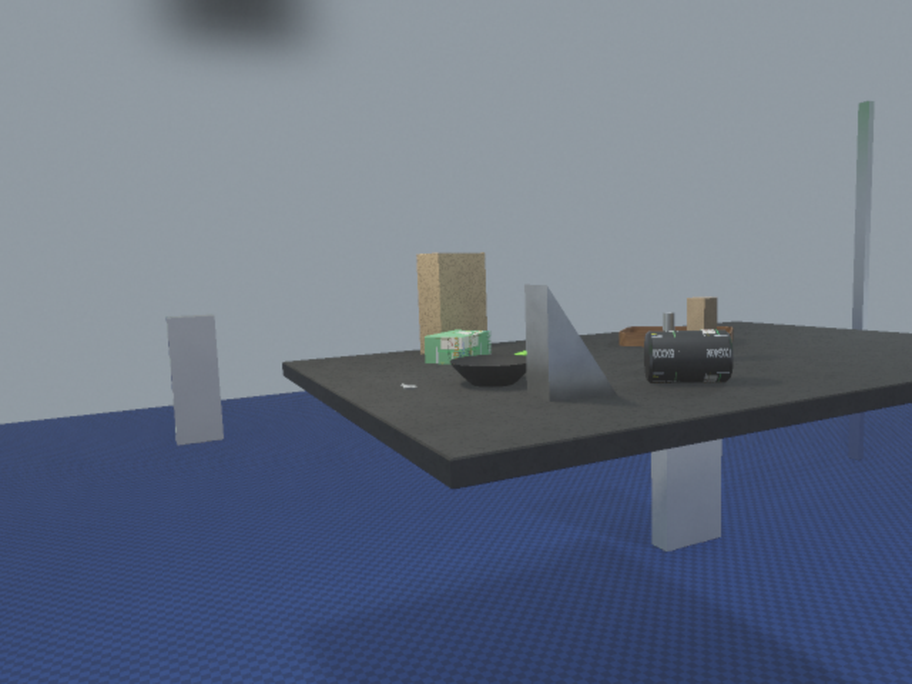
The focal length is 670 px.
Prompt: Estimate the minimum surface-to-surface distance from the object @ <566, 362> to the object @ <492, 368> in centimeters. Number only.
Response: 3

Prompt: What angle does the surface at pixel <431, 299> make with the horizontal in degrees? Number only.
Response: 90

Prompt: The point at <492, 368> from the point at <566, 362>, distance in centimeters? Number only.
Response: 12

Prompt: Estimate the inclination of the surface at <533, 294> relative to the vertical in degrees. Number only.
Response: 0

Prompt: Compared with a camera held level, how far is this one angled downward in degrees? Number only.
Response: 6

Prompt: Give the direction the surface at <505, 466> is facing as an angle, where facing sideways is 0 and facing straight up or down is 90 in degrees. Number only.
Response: 0

